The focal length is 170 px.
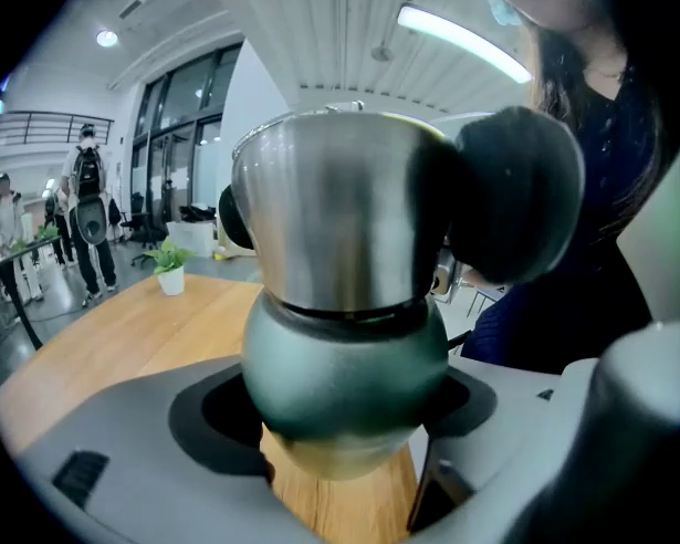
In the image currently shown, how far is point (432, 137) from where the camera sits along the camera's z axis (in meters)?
0.037

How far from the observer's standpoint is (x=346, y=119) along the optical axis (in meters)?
0.033

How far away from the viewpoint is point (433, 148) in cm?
3.9

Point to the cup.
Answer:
(347, 361)

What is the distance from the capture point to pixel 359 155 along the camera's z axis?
3.6 centimetres

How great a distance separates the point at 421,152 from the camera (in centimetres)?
3.8

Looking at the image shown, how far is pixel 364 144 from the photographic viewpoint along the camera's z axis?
1.38 inches
